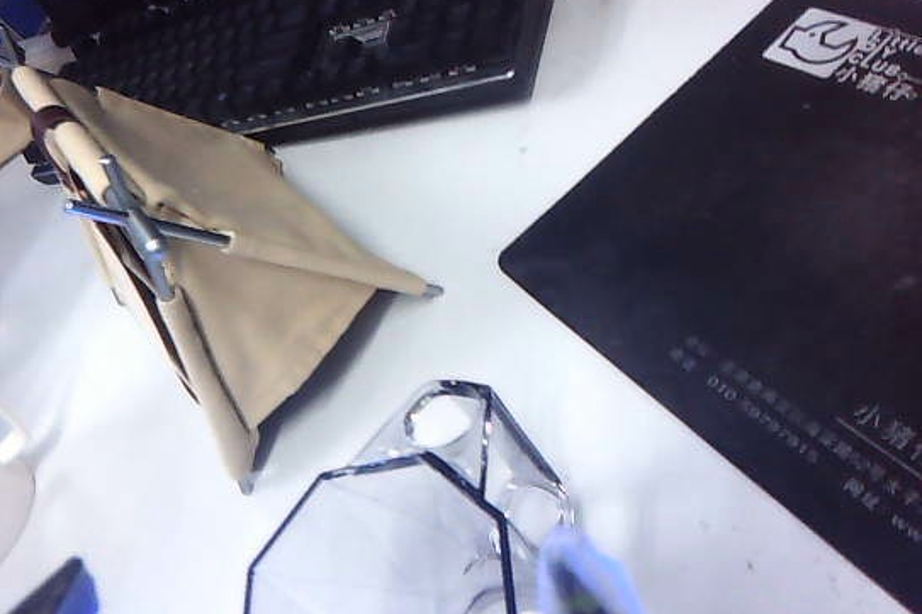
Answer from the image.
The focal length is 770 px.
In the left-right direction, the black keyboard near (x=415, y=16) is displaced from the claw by 0.6 inches right.
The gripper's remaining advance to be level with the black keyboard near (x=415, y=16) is 14.8 inches.
